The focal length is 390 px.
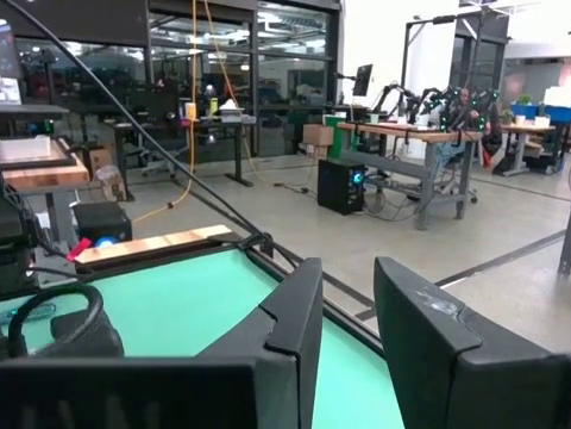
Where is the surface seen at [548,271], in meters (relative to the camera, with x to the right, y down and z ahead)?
(1.752, 0.377, 2.415)

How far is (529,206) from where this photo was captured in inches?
146.52

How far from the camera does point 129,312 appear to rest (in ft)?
1.83

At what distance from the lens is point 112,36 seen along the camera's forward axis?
12.262 feet

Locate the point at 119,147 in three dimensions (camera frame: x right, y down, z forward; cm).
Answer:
(-151.4, -61.8, 369.4)

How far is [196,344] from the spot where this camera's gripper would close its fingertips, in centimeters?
42.8

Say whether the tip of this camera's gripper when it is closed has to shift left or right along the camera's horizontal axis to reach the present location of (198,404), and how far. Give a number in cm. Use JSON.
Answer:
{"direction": "left", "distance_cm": 2.8}

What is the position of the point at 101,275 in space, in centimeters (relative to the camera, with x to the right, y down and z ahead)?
(-29.4, 9.9, 65.1)

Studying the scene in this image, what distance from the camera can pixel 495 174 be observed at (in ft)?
16.18

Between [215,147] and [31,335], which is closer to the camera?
[31,335]

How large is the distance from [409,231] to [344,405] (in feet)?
9.38

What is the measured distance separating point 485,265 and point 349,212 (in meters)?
1.29

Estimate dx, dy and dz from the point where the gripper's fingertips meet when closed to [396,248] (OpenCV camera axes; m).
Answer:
(0.791, 0.229, 2.653)

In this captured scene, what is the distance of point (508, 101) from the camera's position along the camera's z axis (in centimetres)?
500.4

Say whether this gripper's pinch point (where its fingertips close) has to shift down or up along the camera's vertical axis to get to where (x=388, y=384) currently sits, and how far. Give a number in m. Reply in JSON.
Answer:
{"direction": "down", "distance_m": 0.170}

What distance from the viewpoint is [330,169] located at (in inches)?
139.04

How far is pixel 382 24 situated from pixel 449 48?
92.7 cm

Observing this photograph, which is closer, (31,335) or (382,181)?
(31,335)

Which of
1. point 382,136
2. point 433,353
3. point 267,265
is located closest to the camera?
point 433,353

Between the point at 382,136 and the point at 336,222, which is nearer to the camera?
the point at 336,222

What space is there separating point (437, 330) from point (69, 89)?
4.42m

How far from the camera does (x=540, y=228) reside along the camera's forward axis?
3143 millimetres

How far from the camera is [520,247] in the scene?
108.99 inches

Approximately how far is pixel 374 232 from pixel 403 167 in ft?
2.13

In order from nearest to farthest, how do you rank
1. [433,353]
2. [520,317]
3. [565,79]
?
[433,353], [520,317], [565,79]

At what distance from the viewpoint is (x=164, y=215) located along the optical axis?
338.4cm

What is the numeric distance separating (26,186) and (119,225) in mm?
571
